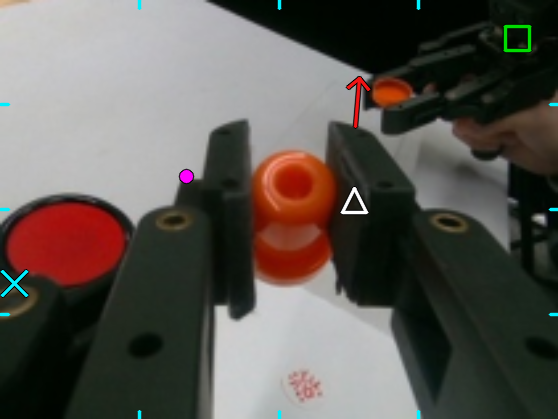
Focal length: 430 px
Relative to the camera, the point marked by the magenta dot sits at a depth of 0.29m.
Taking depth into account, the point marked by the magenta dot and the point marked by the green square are 0.24m apart.
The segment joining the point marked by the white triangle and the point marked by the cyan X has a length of 0.06m.
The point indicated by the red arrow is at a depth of 0.50m.
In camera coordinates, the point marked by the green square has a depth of 0.29m.
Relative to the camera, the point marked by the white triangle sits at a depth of 0.08m.
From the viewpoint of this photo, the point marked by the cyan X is 0.06m away.
